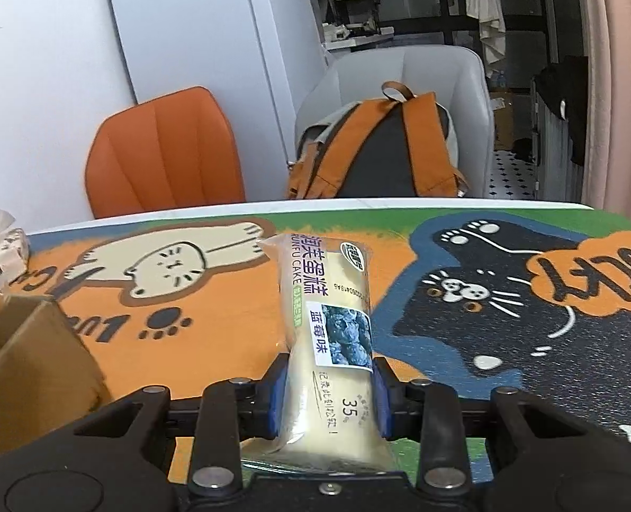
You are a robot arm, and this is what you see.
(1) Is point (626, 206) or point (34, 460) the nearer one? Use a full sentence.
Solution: When point (626, 206) and point (34, 460) are compared by distance to the camera, the closer is point (34, 460).
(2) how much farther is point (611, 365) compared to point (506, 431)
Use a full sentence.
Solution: The distance from the camera to point (611, 365) exceeds that to point (506, 431) by 12.9 cm.
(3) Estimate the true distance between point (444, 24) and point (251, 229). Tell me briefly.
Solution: Straight-line distance, point (444, 24) to point (251, 229): 293.9 cm.
